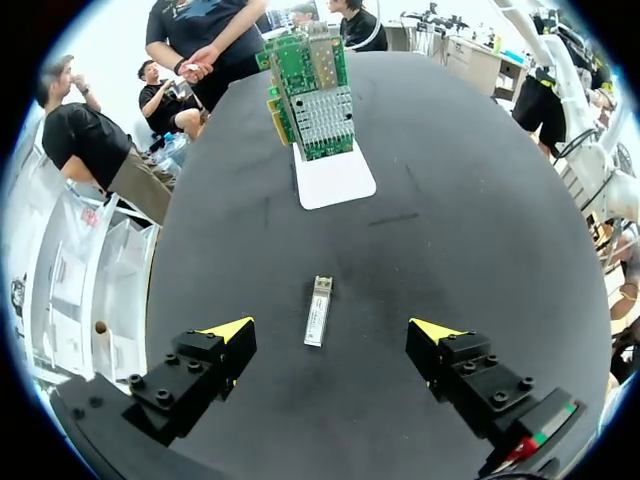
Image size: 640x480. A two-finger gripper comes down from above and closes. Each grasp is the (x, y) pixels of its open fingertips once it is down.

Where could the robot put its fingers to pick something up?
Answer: [[299, 308], [341, 315]]

